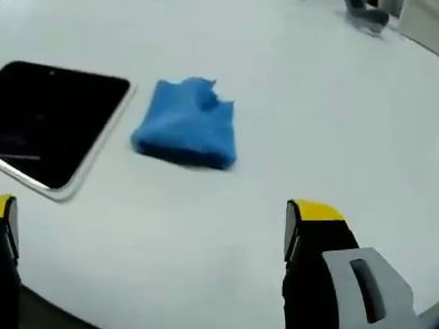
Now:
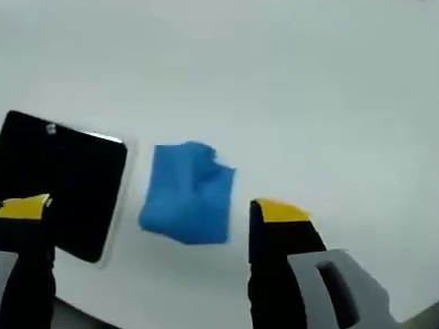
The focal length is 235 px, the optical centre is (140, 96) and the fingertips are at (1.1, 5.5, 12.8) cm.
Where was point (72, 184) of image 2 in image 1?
[61, 111]
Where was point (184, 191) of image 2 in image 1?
[187, 108]
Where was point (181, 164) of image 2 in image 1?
[184, 90]
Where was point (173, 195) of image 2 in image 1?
[175, 110]
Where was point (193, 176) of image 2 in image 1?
[196, 98]
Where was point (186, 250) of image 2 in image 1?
[187, 178]
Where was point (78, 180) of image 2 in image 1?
[69, 105]
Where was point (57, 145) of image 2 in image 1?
[54, 81]
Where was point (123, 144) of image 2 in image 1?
[127, 80]
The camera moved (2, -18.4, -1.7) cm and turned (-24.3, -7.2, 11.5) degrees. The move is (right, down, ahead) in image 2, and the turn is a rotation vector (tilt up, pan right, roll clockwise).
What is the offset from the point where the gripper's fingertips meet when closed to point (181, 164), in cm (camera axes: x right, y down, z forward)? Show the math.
Match in image 1: (184, 90)
Lens distortion: small
Without the rotation = (184, 90) rotated by (24.3, 7.2, -11.5) degrees = (210, -33)
Parallax in y = -33 - 164 = -197 px
Pixels from centre = -33 - 96 = -129 px
Depth = (focal length * move down - pixels from centre * move ahead) / parallax = (235 * (-18.4) - (-129) * (-1.7)) / (-197) = (-4324 - 219.3) / (-197) = -4543.3 / (-197) = 23.1 cm
Right of the camera ≈ 4.2 cm
Down from the camera ≈ 7.0 cm
From the fingertips = (right, down, depth) - fingertips = (4.2, 7.0, 23.1) - (1.1, 5.5, 12.8) = (3.1, 1.5, 10.3) cm
Would closing now pinch that exact spot? no
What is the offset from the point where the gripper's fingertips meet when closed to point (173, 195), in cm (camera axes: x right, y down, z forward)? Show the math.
Match in image 1: (175, 110)
Lens distortion: small
Without the rotation = (175, 110) rotated by (24.3, 7.2, -11.5) degrees = (202, -6)
Parallax in y = -6 - 195 = -201 px
Pixels from centre = -6 - 96 = -102 px
Depth = (focal length * move down - pixels from centre * move ahead) / parallax = (235 * (-18.4) - (-102) * (-1.7)) / (-201) = (-4324 - 173.4) / (-201) = -4497.4 / (-201) = 22.4 cm
Right of the camera ≈ 3.4 cm
Down from the camera ≈ 10.2 cm
From the fingertips = (right, down, depth) - fingertips = (3.4, 10.2, 22.4) - (1.1, 5.5, 12.8) = (2.3, 4.7, 9.6) cm
Would closing now pinch that exact spot? no
